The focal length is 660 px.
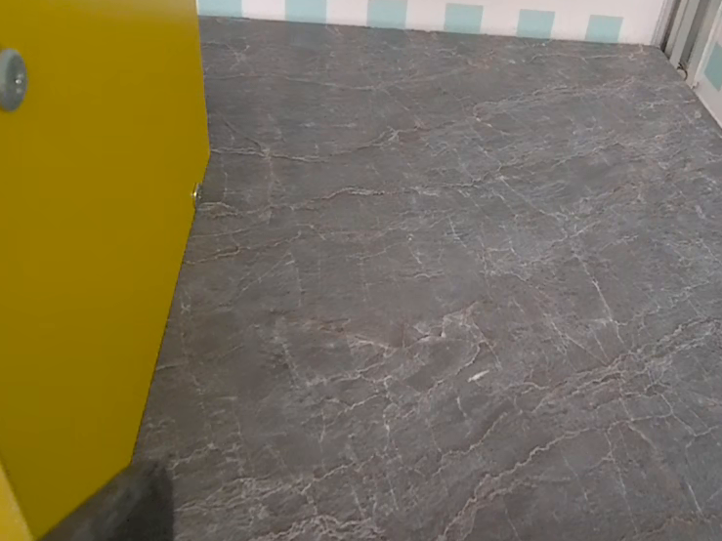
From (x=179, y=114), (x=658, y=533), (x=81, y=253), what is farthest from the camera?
(x=179, y=114)

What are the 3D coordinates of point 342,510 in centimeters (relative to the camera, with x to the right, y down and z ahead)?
(-0.3, 6.7, 22.5)

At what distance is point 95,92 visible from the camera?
17.8cm

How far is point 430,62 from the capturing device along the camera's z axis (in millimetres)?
421

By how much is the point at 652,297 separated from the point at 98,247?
22.2cm

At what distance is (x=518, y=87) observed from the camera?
1.336 feet

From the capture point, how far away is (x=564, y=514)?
0.735 feet

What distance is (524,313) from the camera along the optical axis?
28.1 centimetres

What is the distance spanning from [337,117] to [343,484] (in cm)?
20.1

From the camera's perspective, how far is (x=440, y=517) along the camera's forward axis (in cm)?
22.4

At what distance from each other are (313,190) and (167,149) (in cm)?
8.8

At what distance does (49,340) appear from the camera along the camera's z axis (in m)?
0.164

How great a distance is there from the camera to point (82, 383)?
187 millimetres

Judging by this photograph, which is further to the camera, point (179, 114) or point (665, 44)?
point (665, 44)

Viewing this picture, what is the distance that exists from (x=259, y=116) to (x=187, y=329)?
0.140 meters

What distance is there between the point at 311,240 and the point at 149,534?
20.8cm

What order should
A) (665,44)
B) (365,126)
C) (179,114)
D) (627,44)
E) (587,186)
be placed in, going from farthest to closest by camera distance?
(665,44) → (627,44) → (365,126) → (587,186) → (179,114)

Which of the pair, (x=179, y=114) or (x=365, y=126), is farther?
(x=365, y=126)

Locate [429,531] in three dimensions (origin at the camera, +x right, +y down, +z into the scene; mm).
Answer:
(24, 74, 221)

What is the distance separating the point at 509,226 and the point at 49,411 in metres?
0.208

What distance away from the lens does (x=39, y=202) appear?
0.152 m

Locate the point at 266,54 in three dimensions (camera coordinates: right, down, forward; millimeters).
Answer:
(-58, -128, 414)

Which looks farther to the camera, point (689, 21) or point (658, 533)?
point (689, 21)
